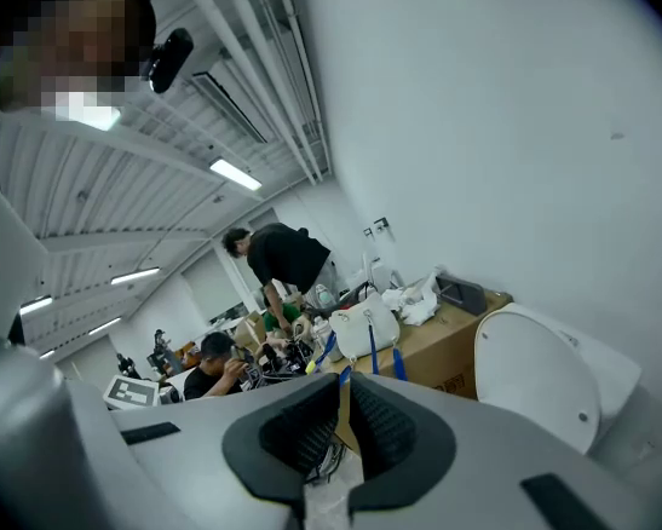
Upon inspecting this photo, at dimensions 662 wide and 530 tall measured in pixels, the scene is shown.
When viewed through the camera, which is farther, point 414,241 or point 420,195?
point 414,241

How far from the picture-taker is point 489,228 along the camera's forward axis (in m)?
0.493

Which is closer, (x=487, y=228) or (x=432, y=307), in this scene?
(x=487, y=228)

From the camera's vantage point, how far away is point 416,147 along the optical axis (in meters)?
0.705

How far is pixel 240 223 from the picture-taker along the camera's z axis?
4222mm

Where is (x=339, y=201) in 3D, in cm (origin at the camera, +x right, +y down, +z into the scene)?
(17.6, -138.9, 393.3)

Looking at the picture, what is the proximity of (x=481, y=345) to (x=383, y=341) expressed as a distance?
0.332 m

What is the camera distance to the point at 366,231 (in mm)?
3112

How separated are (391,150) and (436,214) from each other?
1.530 ft

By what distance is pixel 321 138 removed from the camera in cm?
243.8

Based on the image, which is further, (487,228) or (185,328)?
(185,328)

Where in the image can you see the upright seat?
(540, 384)

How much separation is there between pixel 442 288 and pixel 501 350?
1.632 ft

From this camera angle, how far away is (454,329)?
1.681 feet

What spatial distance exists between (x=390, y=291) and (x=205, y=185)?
3.101 meters

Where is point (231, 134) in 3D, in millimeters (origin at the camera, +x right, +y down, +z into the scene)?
(-1262, -1671, 1970)

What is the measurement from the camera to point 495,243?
489 mm

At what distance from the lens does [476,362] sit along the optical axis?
389 millimetres
